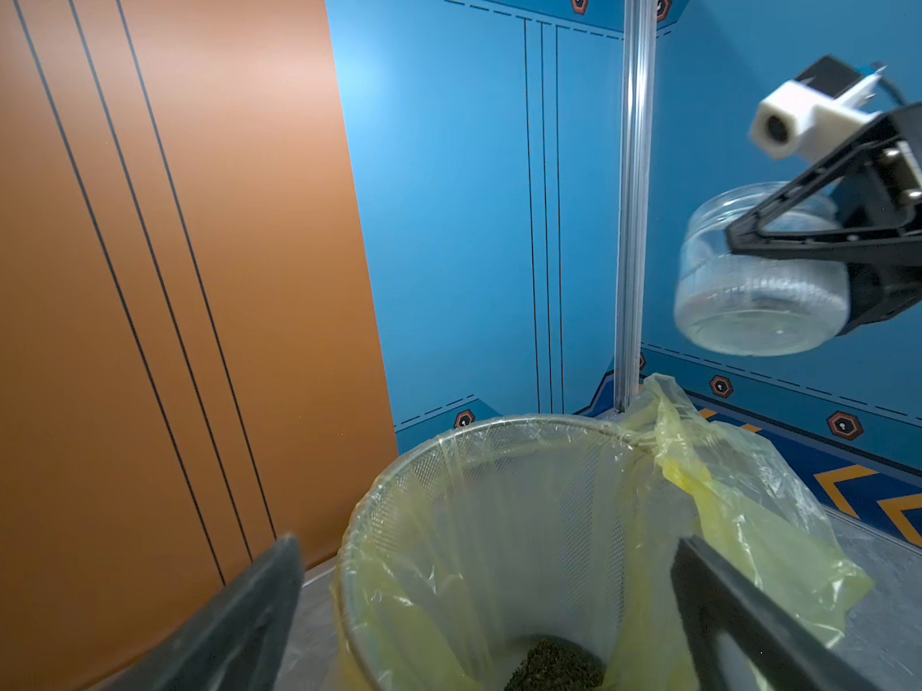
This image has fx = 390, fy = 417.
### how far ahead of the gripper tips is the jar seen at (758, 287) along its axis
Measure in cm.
Still 12.0 cm.

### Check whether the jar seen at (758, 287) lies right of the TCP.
yes

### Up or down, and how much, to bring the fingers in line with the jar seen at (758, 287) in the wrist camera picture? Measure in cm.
Roughly 2.3 cm up.

